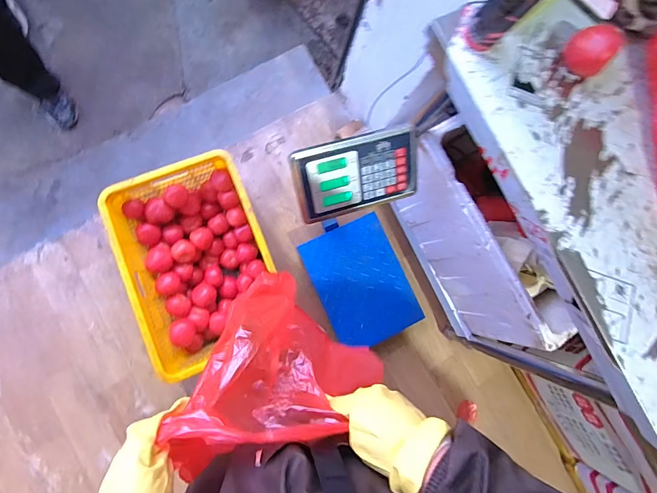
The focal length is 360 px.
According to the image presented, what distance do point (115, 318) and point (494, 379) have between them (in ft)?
3.868

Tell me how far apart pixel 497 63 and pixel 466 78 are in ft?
0.177

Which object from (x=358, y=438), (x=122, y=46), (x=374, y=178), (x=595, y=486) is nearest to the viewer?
(x=358, y=438)

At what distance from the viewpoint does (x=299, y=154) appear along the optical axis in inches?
23.77

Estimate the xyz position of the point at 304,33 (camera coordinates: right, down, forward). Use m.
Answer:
(-0.103, -0.908, 1.450)

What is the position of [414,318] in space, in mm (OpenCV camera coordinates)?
(249, 205, 1086)

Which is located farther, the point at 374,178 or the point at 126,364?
the point at 126,364

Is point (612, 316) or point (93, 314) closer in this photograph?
point (612, 316)

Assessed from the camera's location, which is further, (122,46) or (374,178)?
(122,46)

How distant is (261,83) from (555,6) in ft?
3.331

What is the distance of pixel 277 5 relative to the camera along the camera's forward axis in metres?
1.471

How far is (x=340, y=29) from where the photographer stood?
4.771ft

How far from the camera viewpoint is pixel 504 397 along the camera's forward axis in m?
1.156

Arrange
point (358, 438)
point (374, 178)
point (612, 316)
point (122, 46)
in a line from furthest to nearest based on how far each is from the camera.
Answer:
point (122, 46) → point (374, 178) → point (612, 316) → point (358, 438)

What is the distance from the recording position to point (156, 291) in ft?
3.142

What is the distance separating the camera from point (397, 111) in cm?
92.3

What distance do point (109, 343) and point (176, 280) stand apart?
340 millimetres

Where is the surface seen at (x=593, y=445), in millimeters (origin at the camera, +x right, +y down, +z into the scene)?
(643, 478, 946)

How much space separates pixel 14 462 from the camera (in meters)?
1.089

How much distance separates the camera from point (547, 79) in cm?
52.3

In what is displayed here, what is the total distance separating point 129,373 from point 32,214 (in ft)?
2.339

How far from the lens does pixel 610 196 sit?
52.3 centimetres

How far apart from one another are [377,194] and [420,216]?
31.5 cm
